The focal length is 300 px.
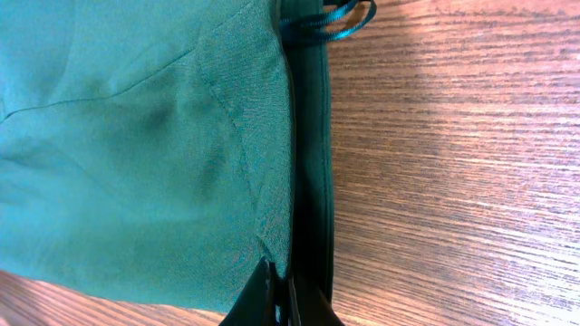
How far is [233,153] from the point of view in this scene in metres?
0.140

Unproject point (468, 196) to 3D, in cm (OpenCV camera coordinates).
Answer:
(6.3, 1.2, 10.2)

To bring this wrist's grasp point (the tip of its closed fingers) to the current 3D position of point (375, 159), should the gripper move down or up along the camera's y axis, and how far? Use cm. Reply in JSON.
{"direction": "up", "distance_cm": 3.6}

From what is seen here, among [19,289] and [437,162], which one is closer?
[437,162]

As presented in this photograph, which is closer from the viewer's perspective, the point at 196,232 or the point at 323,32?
the point at 323,32

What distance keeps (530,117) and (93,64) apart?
208 mm

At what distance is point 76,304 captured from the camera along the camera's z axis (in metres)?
0.253

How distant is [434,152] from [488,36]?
0.130 feet

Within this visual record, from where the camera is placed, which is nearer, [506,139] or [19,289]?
[506,139]

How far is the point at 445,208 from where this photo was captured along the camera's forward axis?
0.107 meters

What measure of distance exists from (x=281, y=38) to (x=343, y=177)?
0.203 feet

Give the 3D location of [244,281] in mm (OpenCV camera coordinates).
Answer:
(-21, 58, 143)

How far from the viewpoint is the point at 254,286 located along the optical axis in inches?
2.77

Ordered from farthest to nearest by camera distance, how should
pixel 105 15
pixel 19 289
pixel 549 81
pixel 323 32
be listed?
1. pixel 19 289
2. pixel 105 15
3. pixel 323 32
4. pixel 549 81

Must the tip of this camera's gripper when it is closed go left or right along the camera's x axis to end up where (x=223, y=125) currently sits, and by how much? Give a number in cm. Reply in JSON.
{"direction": "left", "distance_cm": 3.0}

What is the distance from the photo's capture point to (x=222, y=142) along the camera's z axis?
0.141 meters

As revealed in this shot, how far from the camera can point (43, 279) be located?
245 millimetres

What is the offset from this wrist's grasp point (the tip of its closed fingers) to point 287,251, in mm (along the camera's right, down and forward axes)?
(0, -6, 1)

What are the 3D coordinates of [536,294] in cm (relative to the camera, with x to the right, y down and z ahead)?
(8.5, 4.6, 10.0)

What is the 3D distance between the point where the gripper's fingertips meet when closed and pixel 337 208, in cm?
4.0

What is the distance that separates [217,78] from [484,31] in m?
0.104

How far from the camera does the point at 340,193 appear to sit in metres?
0.123

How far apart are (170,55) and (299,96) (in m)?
0.070

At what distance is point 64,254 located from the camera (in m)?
0.220

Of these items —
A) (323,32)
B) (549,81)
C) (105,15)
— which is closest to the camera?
(549,81)

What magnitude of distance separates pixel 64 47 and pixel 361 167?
0.624ft

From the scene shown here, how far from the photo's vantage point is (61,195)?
0.684 ft
